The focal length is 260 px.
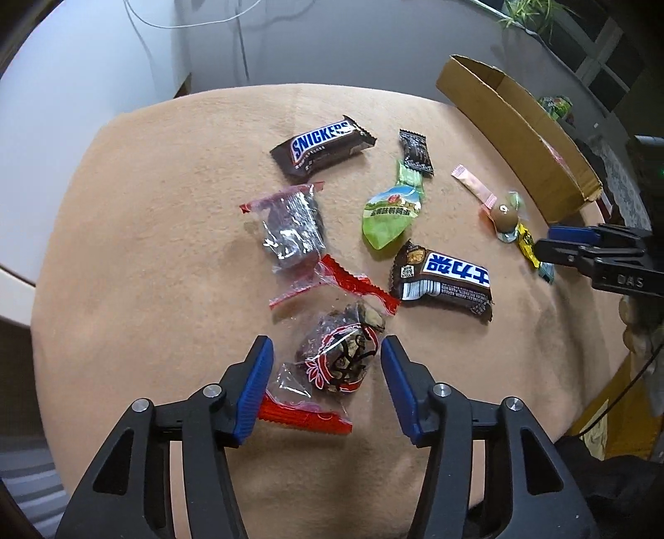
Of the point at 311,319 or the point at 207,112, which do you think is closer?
the point at 311,319

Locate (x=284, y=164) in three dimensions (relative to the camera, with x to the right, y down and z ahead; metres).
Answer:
(-0.032, -0.082, 0.175)

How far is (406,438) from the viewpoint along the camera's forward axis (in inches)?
4.91

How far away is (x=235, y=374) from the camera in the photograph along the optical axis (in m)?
0.087

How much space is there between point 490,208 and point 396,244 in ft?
0.371

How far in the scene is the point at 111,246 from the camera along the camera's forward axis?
140 millimetres

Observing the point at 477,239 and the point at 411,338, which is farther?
the point at 477,239

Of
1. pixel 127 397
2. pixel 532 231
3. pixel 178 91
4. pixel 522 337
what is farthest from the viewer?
pixel 178 91

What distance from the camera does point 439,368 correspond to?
0.465 ft

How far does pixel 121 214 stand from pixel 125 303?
0.247 ft

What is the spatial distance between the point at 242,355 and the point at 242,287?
39mm

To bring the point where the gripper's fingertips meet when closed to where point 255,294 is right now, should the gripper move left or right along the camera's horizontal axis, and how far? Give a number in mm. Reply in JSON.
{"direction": "left", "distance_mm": 42}

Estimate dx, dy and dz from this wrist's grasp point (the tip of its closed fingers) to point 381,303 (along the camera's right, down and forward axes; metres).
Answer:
(0.031, -0.019, 0.013)

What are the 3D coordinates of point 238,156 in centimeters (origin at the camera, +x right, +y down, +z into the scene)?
(-7.1, -9.5, 17.8)

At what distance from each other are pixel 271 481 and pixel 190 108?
324 millimetres

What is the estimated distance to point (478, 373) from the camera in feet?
0.470

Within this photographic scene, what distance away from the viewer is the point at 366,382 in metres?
0.134

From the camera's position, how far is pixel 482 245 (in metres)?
0.180

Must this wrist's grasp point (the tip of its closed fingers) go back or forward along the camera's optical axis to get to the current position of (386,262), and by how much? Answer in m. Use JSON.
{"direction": "forward", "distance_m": 0.032}

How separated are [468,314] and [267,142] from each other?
0.203 m

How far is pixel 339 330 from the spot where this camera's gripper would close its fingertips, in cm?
2.1

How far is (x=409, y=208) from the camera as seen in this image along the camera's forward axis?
0.152 m

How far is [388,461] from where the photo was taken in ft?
0.389

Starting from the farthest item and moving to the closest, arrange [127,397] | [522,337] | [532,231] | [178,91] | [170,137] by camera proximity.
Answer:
1. [178,91]
2. [532,231]
3. [170,137]
4. [522,337]
5. [127,397]

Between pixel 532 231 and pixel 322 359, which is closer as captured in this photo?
pixel 322 359

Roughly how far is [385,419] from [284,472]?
0.066 m

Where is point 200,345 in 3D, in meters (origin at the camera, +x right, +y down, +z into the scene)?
(-0.073, 0.040, 0.130)
